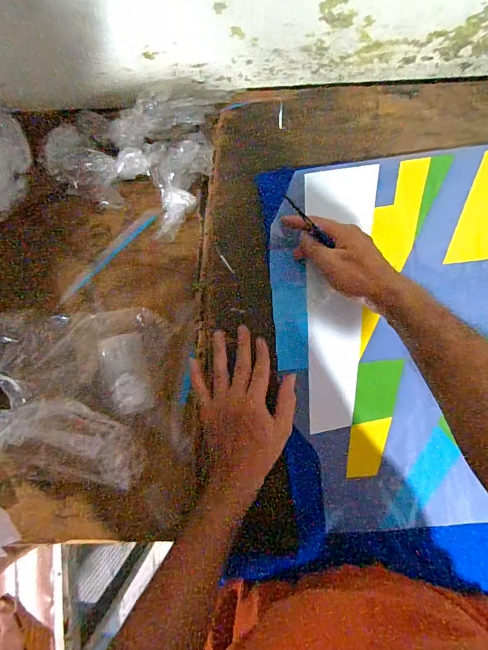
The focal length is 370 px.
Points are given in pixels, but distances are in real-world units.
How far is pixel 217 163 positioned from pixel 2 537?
562 mm

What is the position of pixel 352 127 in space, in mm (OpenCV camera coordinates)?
(137, -250, 468)

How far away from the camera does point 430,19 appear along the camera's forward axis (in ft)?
1.287

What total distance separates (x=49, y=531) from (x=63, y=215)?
0.431 metres

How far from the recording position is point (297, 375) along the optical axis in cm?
45.7

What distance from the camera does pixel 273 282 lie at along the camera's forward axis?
466 millimetres

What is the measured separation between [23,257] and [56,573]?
640 mm

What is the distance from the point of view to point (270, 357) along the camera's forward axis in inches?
17.84

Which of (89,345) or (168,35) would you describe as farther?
(89,345)

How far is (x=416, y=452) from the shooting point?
44.2cm

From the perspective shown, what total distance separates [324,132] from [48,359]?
44.9 centimetres

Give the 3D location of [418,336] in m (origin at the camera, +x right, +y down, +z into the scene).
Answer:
(0.152, 0.010, 0.324)

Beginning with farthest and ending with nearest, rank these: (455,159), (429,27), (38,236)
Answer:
(38,236) > (455,159) > (429,27)

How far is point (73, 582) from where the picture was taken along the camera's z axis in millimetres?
766

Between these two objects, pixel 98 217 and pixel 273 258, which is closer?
pixel 273 258

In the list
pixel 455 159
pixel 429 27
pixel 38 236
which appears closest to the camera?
pixel 429 27

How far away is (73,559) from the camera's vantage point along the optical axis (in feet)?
2.522

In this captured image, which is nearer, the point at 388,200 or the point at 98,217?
the point at 388,200

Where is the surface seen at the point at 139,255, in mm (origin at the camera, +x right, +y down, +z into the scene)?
(-146, -98, 519)

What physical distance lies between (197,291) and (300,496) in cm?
28.7

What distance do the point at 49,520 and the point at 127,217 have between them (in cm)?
42.4

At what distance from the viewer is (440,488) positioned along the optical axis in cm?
43.8

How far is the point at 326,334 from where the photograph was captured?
0.462 meters
